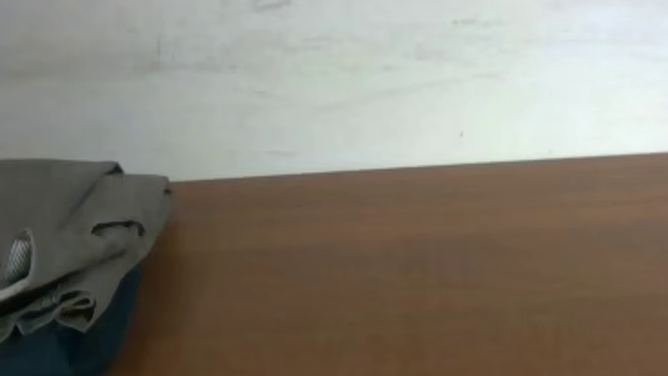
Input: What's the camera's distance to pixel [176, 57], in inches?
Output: 22.9 in
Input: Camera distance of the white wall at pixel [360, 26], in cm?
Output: 57.2 cm
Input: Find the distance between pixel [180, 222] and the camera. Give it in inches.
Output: 21.4 in
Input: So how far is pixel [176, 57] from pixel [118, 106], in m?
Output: 0.079 m
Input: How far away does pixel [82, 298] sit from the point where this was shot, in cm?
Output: 33.2 cm
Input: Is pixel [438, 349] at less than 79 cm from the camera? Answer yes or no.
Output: yes
